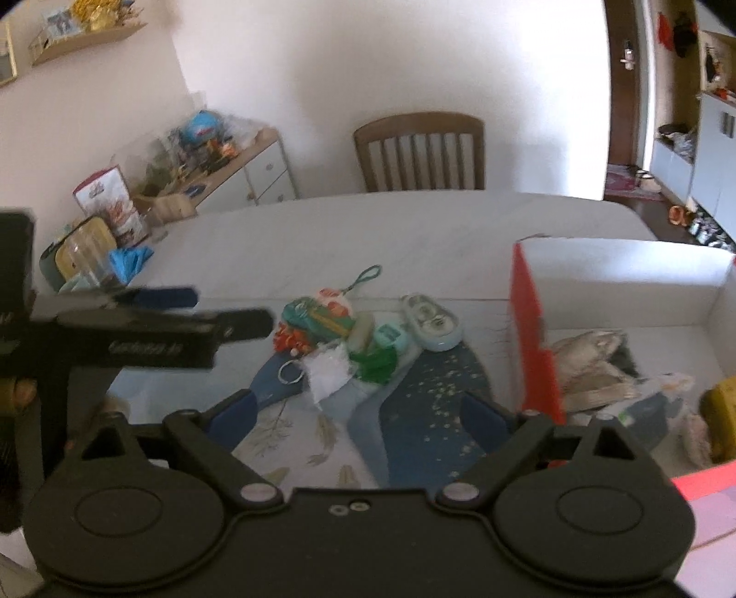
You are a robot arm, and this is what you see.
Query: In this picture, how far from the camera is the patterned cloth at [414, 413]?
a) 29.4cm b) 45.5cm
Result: a
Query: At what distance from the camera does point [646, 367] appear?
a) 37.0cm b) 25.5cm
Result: b
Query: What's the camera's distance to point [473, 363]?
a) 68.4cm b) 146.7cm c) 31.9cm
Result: c
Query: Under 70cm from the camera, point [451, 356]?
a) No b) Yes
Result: b
